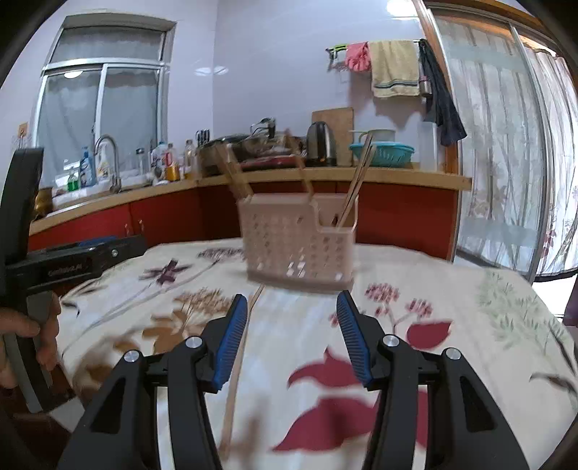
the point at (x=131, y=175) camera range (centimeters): 119
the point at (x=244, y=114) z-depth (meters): 1.41
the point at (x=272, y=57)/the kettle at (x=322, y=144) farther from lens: point at (x=272, y=57)
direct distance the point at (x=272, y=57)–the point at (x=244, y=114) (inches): 19
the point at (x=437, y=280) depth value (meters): 0.33
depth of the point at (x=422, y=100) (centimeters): 80
